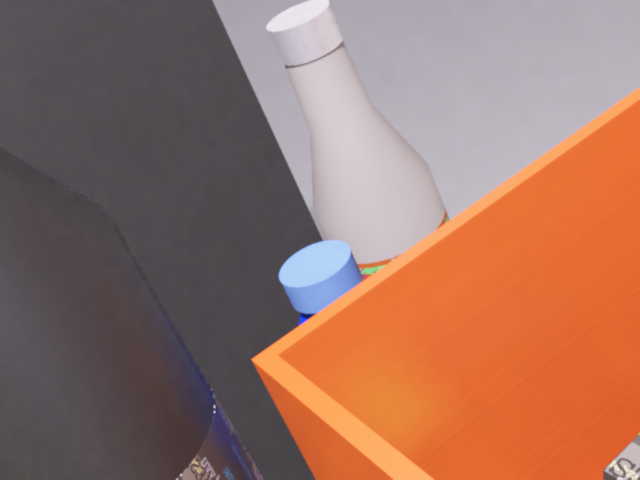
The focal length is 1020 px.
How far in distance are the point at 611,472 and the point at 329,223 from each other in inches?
6.93

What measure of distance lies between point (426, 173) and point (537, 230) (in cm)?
10.2

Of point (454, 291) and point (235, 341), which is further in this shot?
point (235, 341)

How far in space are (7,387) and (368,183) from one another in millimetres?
213

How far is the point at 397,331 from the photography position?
1.218 feet

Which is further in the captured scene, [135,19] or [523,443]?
[135,19]

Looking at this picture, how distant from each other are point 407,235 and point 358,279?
87 millimetres

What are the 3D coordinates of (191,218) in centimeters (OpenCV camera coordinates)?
(-9.1, -1.5, 72.3)

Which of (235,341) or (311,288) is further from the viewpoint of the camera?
(235,341)

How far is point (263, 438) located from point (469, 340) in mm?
432

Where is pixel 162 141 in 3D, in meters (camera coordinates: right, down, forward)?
(-0.108, -0.067, 0.700)

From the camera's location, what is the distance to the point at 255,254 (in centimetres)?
76.6

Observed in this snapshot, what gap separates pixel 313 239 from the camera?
2.638 feet

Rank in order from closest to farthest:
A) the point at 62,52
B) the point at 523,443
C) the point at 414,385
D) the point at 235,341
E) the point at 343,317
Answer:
the point at 343,317, the point at 414,385, the point at 523,443, the point at 62,52, the point at 235,341

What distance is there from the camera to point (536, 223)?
390mm

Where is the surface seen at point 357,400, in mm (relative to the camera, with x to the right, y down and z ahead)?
(14, 58, 371)

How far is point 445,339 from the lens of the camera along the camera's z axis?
0.383 meters

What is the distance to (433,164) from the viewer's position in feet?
8.688

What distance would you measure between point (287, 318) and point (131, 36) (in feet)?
0.820

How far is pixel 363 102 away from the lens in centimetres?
46.6

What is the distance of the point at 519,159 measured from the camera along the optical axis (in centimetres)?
249.7

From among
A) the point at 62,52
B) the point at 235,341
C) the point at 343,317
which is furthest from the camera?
the point at 235,341

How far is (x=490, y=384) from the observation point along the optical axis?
15.78 inches
